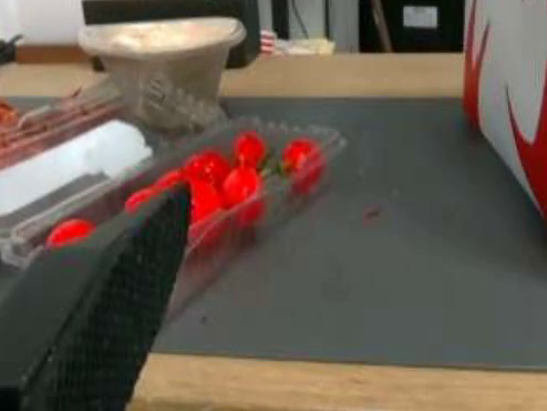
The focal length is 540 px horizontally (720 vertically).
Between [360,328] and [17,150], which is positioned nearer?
[360,328]

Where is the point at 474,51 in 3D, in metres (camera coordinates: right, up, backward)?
(0.173, 0.099, -0.436)

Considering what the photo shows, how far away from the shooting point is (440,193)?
370 millimetres

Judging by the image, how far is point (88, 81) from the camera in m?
0.794

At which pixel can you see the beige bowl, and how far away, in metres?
(164, 68), 0.482 metres

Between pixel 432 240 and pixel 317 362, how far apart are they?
113mm

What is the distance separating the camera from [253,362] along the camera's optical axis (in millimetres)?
250

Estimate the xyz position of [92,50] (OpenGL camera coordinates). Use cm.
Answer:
(-15.9, 10.5, -51.0)

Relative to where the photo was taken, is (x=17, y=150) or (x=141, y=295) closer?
(x=141, y=295)

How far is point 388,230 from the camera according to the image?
0.336 m

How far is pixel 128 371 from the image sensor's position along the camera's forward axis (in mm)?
102

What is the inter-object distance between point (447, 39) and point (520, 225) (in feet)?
8.482

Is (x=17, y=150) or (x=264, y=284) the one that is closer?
(x=264, y=284)

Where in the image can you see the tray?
(130, 186)

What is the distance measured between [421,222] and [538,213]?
7.9 cm

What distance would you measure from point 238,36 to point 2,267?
0.257 metres

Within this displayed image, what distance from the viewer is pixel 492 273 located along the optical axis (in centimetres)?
28.0

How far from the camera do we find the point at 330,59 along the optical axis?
31.81 inches

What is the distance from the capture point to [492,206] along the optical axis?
34.5 centimetres
